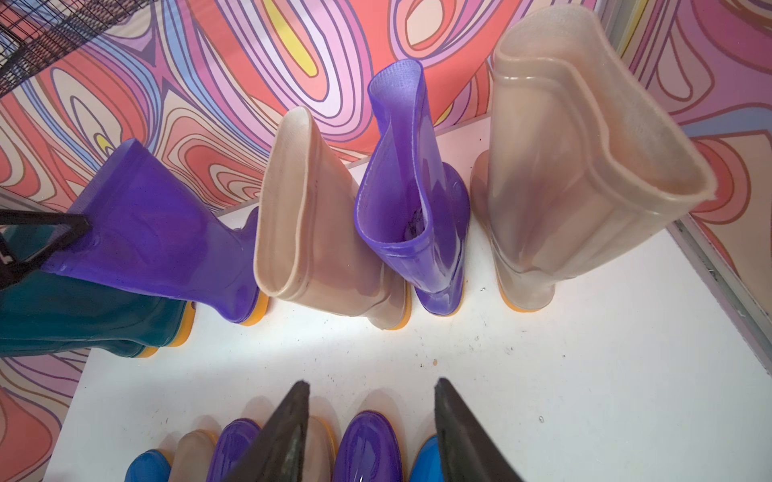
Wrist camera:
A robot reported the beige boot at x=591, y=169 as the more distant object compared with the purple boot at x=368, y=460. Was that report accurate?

no

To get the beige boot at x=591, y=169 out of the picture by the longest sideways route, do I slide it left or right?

left

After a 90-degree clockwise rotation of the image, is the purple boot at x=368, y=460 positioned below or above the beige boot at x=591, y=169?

above

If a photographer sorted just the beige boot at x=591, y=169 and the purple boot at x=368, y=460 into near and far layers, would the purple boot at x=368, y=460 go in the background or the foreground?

the background

